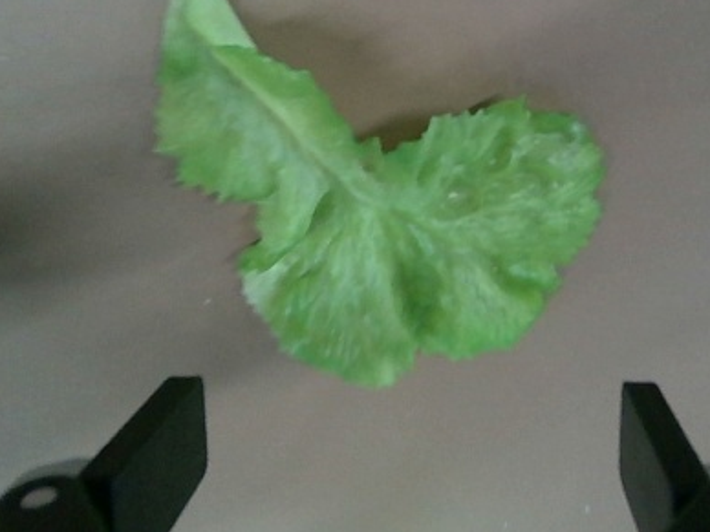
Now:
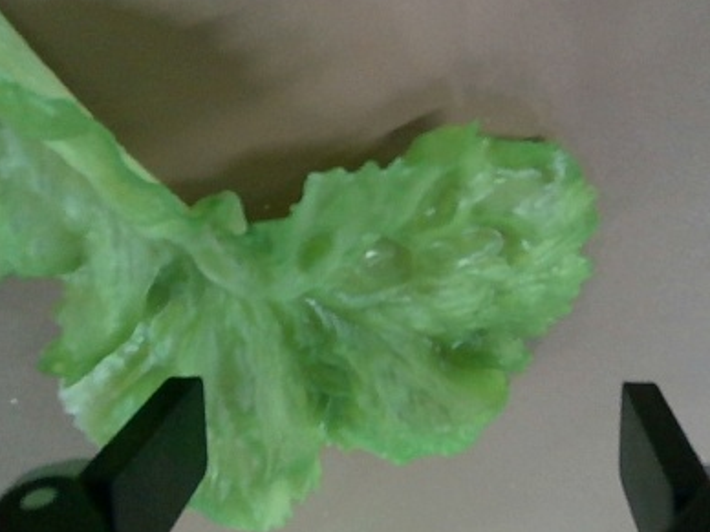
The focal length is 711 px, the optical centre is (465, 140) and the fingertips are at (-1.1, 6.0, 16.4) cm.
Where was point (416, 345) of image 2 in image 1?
[481, 262]
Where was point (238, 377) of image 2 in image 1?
[366, 272]
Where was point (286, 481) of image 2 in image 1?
[392, 357]
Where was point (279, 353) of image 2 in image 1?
[391, 260]
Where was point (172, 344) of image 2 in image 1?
[322, 252]
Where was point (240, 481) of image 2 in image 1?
[365, 347]
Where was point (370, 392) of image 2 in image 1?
[451, 293]
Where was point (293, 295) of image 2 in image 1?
[410, 207]
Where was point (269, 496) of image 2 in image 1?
[382, 364]
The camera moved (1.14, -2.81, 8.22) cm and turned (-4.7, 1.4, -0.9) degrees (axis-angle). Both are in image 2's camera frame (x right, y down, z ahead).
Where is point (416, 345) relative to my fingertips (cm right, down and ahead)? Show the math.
Same point in image 1: (481, 262)
Lens distortion: small
With the camera's turn undone = (481, 262) rotated by (4.7, -1.4, 0.9) degrees = (462, 203)
Parallax in y = 203 - 345 = -142 px
Pixels from centre = 203 - 140 = 63 px
Depth = (focal length * move down - pixels from centre * move ahead) / parallax = (711 * (-2.81) - 63 * 8.22) / (-142) = (-1997.91 - 517.86) / (-142) = -2515.77 / (-142) = 17.7 cm
Right of the camera = (x - centre x) * depth / focal length = (416 - 465) * 17.7 / 711 = -1.2 cm
Down from the camera = (y - centre y) * depth / focal length = (345 - 140) * 17.7 / 711 = 5.1 cm
Offset = (right, down, depth) - fingertips = (-1.2, 5.1, 17.7) - (-1.1, 6.0, 16.4) = (-0.1, -0.9, 1.3) cm
Between the fingers? maybe
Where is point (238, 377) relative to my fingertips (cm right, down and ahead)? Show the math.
Same point in image 1: (366, 272)
Lens distortion: small
With the camera's turn undone = (366, 272) rotated by (4.7, -1.4, 0.9) degrees = (348, 211)
Parallax in y = 211 - 377 = -166 px
Pixels from centre = 211 - 140 = 71 px
Depth = (focal length * move down - pixels from centre * move ahead) / parallax = (711 * (-2.81) - 71 * 8.22) / (-166) = (-1997.91 - 583.62) / (-166) = -2581.53 / (-166) = 15.6 cm
Right of the camera = (x - centre x) * depth / focal length = (238 - 465) * 15.6 / 711 = -5.0 cm
Down from the camera = (y - centre y) * depth / focal length = (377 - 140) * 15.6 / 711 = 5.2 cm
Offset = (right, down, depth) - fingertips = (-5.0, 5.2, 15.6) - (-1.1, 6.0, 16.4) = (-3.9, -0.8, -0.8) cm
Between the fingers? maybe
